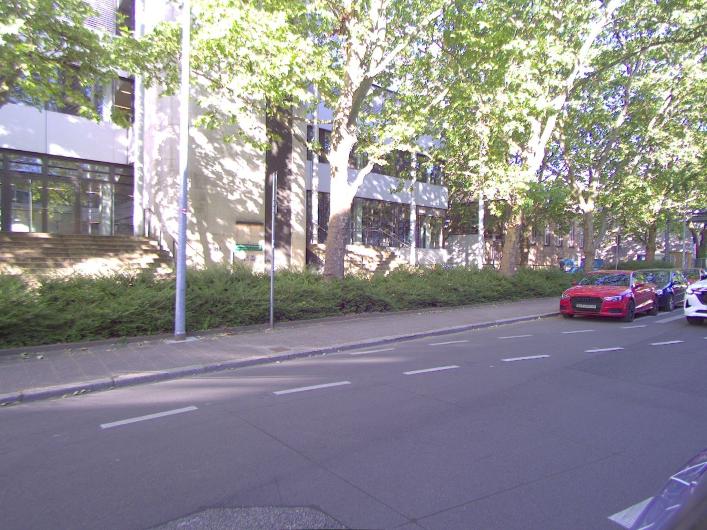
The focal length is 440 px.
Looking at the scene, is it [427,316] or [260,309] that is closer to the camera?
[260,309]

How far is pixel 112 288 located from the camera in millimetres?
8134

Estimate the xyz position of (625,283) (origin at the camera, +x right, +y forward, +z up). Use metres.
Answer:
(7.72, 12.89, -0.51)

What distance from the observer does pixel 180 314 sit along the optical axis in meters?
7.83

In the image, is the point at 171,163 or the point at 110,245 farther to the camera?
the point at 171,163

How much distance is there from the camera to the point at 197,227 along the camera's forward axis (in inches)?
645

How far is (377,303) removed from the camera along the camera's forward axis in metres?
11.7

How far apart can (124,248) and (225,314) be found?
25.2 feet

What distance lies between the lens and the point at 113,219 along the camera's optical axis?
1956 cm

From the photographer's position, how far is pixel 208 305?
8.87 meters

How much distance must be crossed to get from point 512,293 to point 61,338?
557 inches

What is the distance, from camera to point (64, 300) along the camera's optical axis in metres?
7.51

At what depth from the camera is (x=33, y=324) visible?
666cm

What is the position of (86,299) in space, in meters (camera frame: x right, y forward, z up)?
(-4.73, 7.58, -0.59)

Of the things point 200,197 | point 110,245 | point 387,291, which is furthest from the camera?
point 200,197

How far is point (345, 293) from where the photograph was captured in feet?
35.6

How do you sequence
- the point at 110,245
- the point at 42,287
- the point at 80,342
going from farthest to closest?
the point at 110,245 > the point at 42,287 > the point at 80,342

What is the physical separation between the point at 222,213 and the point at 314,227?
5.38 meters

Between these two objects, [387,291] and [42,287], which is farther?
[387,291]

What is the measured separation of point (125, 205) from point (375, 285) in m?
14.4

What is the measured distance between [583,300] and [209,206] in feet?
42.8

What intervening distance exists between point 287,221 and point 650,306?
1340 centimetres

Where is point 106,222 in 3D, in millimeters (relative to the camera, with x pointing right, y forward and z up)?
(-11212, 19407, 1870)
